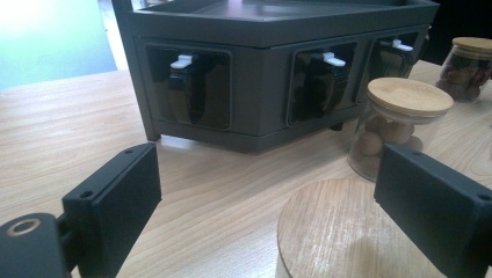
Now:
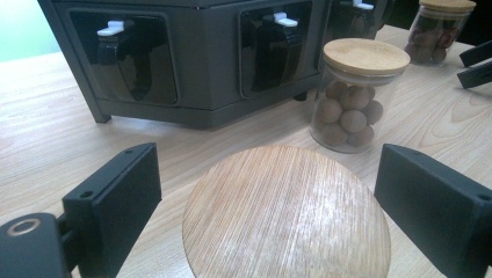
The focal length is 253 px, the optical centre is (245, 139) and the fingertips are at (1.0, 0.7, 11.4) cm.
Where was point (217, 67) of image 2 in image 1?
[269, 98]
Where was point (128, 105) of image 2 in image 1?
[181, 127]
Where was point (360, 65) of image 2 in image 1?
[405, 105]
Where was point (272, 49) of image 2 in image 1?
[317, 83]
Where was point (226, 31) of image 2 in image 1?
[281, 68]
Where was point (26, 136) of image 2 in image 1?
[87, 149]
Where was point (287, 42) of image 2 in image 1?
[334, 79]
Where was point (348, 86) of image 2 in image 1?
[388, 121]
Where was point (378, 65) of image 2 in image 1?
[423, 106]
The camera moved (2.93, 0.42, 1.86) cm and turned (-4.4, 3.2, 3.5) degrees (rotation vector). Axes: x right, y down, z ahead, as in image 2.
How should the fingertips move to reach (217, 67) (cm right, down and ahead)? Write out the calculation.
In image 1: (269, 98)
Lens distortion: small
Without the rotation = (269, 98) rotated by (4.4, -3.2, -3.5) degrees = (252, 77)
Shift in x = 252 - 217 = 35 px
Pixels from centre = 252 - 245 = 7 px
Depth = (focal length * move right - pixels from centre * move ahead) / shift = (253 * 2.93 - 7 * 1.86) / 35 = (741.29 - 13.02) / 35 = 728.27 / 35 = 20.8 cm
Right of the camera = (x - centre x) * depth / focal length = (217 - 245) * 20.8 / 253 = -2.3 cm
Down from the camera = (y - centre y) * depth / focal length = (67 - 139) * 20.8 / 253 = -5.9 cm
From the fingertips = (right, down, depth) - fingertips = (-2.3, -5.9, 20.8) - (1.0, 0.7, 11.4) = (-3.3, -6.6, 9.4) cm
Is that point where the fingertips would close? no
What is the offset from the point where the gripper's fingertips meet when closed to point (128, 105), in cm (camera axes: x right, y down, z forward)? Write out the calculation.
In image 1: (181, 127)
Lens distortion: small
Without the rotation = (181, 127) rotated by (4.4, -3.2, -3.5) degrees = (164, 112)
Shift in x = 164 - 128 = 36 px
Pixels from centre = 164 - 245 = -81 px
Depth = (focal length * move right - pixels from centre * move ahead) / shift = (253 * 2.93 - (-81) * 1.86) / 36 = (741.29 - (-150.66)) / 36 = 891.95 / 36 = 24.8 cm
Right of the camera = (x - centre x) * depth / focal length = (128 - 245) * 24.8 / 253 = -11.5 cm
Down from the camera = (y - centre y) * depth / focal length = (105 - 139) * 24.8 / 253 = -3.3 cm
From the fingertips = (right, down, depth) - fingertips = (-11.5, -3.3, 24.8) - (1.0, 0.7, 11.4) = (-12.5, -4.0, 13.4) cm
Is that point where the fingertips would close? no
